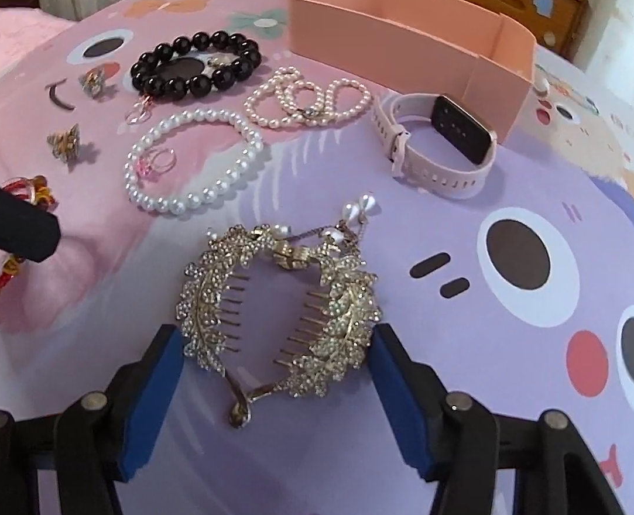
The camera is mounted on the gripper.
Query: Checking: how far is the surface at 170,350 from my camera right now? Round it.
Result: 4 inches.
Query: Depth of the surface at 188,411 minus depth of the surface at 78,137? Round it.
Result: -2 inches.
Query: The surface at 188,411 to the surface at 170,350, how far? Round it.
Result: 1 inch.
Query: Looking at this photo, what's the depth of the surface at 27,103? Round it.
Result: 8 inches.
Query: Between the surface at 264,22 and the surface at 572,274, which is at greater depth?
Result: The surface at 264,22.
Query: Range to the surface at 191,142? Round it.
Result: 7 inches.
